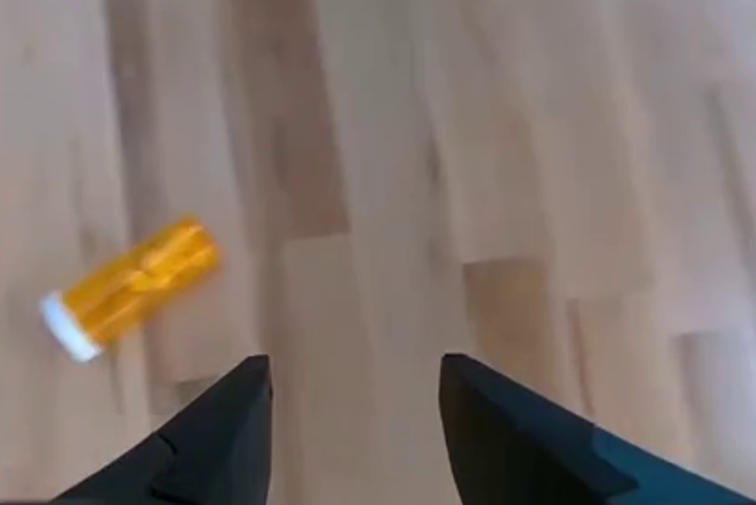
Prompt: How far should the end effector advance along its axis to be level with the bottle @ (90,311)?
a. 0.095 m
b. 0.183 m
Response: a

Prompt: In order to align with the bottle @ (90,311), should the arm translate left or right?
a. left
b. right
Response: a

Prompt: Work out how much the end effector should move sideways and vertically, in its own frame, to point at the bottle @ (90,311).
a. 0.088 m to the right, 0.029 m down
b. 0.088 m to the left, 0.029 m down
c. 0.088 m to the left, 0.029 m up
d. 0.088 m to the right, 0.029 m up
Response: b

